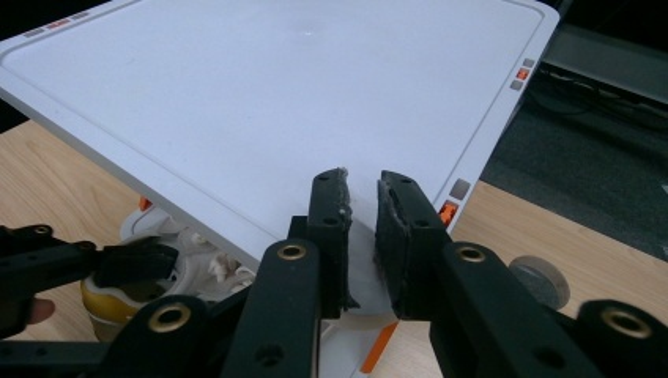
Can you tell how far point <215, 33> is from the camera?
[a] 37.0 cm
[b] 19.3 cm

b

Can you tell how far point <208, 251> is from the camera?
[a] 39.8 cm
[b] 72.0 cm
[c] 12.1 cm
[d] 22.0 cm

d

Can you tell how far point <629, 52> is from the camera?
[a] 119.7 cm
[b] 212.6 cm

a

